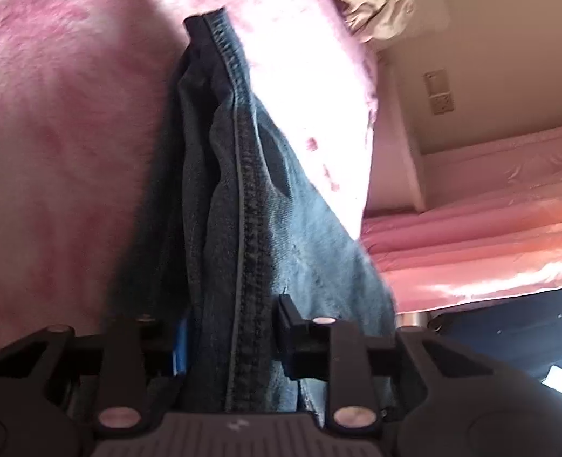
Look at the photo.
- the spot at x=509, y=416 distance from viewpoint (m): 0.057
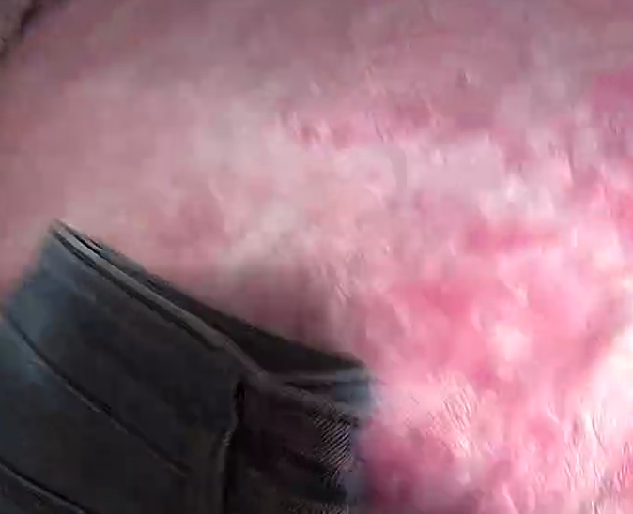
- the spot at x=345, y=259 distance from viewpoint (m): 0.234
